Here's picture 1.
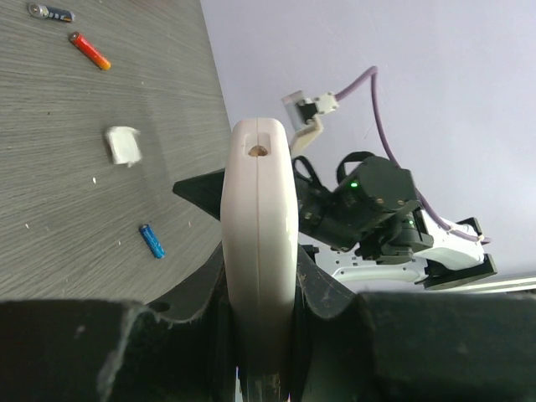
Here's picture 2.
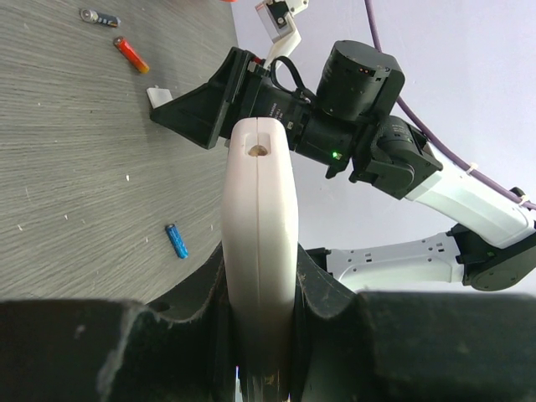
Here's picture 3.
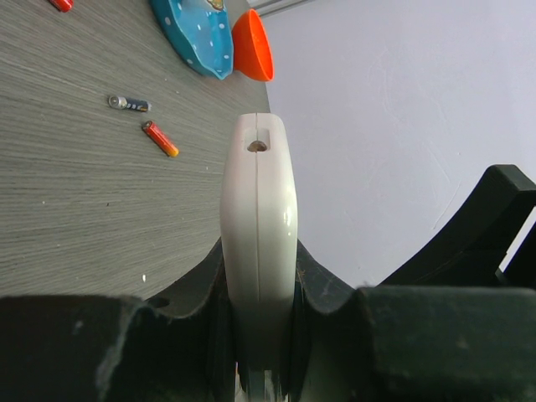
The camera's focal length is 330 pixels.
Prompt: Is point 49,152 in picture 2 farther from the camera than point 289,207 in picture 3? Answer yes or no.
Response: Yes.

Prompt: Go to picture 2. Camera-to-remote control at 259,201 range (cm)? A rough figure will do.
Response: About 7 centimetres.

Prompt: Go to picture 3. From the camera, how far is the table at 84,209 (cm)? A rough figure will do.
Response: About 21 centimetres.

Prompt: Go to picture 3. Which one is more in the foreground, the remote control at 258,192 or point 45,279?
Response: The remote control at 258,192.

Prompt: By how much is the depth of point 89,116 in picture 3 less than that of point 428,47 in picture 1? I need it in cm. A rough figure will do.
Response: 48 centimetres.

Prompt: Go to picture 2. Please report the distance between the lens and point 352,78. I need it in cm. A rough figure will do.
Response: About 28 centimetres.

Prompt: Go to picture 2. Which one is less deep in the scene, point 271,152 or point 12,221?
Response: Point 271,152.

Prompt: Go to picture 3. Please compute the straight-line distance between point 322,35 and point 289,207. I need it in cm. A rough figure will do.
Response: About 79 centimetres.

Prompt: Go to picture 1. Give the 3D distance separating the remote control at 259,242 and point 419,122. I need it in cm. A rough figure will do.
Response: About 78 centimetres.

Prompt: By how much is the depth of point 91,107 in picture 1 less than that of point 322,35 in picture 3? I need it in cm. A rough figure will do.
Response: 45 centimetres.

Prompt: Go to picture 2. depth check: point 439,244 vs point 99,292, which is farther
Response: Point 439,244.

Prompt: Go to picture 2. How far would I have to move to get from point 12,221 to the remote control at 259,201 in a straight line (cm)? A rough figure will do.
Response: About 19 centimetres.

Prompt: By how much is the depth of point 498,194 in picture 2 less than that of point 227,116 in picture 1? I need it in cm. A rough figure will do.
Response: 41 centimetres.

